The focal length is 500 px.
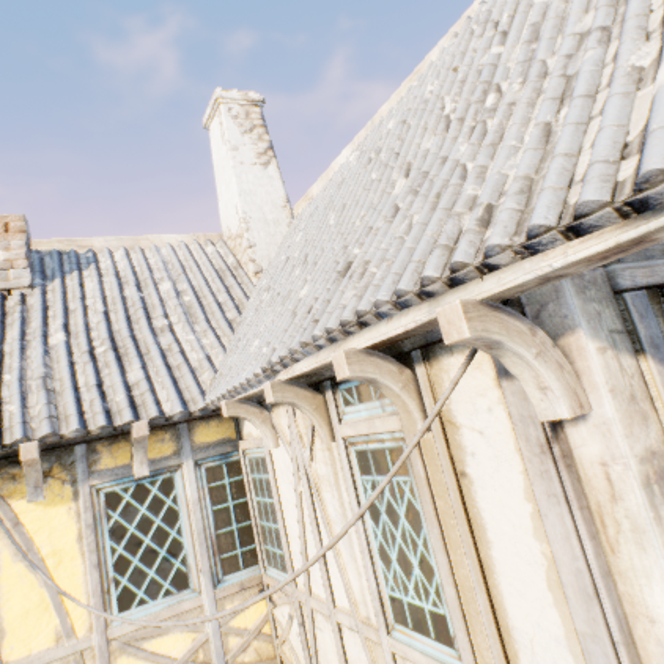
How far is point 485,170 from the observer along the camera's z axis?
2.50 m

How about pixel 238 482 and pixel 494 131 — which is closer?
pixel 494 131

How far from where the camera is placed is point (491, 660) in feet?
9.38

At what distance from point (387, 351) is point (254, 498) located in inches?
134

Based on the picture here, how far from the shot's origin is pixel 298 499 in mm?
4705

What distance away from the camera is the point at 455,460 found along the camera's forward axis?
288 cm

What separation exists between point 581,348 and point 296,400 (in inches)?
85.7

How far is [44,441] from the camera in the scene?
15.3 feet

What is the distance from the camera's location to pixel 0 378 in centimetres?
509

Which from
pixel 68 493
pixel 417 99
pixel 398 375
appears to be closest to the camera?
pixel 398 375

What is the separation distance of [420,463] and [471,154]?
5.92 feet

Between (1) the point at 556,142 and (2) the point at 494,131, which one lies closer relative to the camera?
(1) the point at 556,142

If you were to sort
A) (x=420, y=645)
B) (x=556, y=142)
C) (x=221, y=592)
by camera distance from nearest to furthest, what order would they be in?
(x=556, y=142), (x=420, y=645), (x=221, y=592)

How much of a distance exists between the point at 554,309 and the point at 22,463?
15.4 feet

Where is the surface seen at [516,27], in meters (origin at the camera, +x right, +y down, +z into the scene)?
(1.25, -2.07, 3.37)

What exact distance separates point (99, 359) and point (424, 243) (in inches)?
179

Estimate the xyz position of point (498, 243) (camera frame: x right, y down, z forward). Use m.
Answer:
(0.60, -0.33, 1.86)

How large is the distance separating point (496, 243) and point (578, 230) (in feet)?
0.93

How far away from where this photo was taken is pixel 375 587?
3.72m

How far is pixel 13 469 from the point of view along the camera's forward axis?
489 centimetres

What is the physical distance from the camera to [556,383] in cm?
217

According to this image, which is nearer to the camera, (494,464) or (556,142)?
(556,142)

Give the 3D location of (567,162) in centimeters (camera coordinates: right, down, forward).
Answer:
(84, -61, 183)
